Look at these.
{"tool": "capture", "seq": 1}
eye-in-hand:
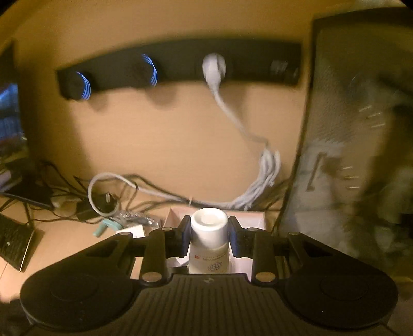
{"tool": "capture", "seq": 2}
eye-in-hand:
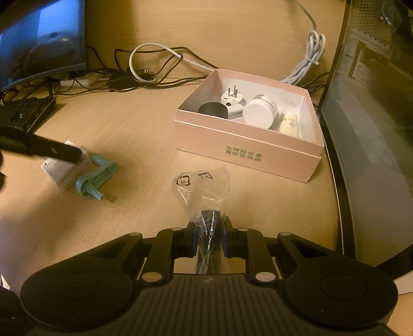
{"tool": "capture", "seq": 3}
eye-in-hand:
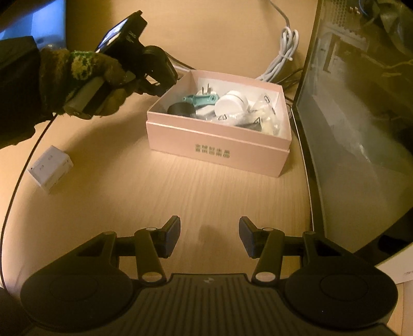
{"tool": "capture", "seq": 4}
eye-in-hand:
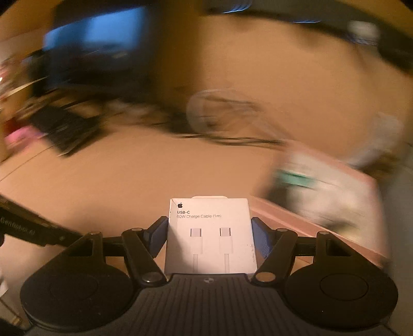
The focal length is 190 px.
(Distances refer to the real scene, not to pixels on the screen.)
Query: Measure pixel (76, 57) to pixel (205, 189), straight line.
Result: 59.5 cm
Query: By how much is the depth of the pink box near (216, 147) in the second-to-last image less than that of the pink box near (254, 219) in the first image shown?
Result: 12.9 cm
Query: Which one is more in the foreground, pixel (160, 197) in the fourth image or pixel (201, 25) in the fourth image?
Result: Pixel (160, 197) in the fourth image
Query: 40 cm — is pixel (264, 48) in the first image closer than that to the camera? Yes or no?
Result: Yes
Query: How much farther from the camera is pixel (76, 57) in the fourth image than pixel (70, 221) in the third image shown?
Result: 23.0 cm
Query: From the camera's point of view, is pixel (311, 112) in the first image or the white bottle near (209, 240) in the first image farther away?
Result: Pixel (311, 112) in the first image
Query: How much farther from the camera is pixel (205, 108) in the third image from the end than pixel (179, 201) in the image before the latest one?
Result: 5.2 cm
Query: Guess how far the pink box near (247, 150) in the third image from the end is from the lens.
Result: 24.7 cm
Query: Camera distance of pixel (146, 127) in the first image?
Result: 37.5 cm
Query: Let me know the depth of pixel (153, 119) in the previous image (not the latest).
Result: 24.9 cm
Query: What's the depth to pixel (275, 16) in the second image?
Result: 29.5 cm
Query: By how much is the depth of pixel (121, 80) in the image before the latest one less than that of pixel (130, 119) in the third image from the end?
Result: 10.6 cm
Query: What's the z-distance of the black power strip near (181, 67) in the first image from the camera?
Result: 28.8 cm
